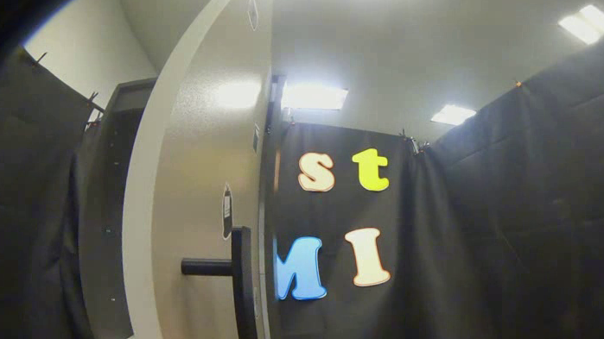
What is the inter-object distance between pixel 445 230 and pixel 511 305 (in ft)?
1.552

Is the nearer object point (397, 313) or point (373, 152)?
point (397, 313)

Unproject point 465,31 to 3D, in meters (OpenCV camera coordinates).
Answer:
(1.203, -1.422, 1.764)

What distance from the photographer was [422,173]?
4.222 ft

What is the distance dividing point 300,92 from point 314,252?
7.398ft

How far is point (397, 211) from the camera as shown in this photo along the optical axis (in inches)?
48.90

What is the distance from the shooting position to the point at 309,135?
143.1 cm

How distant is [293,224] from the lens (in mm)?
1166

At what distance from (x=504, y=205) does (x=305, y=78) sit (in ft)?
8.101

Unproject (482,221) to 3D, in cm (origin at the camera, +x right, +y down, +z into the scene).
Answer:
(64.3, 18.6, 82.2)

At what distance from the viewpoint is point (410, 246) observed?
1.128 m

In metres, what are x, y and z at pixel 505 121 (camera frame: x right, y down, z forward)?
(0.690, -0.243, 0.781)

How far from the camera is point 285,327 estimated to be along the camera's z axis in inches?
36.24

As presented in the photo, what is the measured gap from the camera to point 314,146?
1401 millimetres

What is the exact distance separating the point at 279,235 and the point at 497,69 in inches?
103.29

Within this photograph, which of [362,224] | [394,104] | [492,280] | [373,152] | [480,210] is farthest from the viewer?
[394,104]

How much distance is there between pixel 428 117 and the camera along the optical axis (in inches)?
127.83

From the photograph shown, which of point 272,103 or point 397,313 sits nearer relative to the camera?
point 272,103

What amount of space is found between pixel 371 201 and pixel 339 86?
2.005 meters

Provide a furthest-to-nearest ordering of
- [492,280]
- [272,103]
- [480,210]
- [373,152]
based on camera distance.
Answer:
[373,152]
[480,210]
[492,280]
[272,103]

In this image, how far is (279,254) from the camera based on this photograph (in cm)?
108.9

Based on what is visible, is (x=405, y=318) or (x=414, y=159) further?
(x=414, y=159)

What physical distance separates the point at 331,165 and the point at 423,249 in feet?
2.069
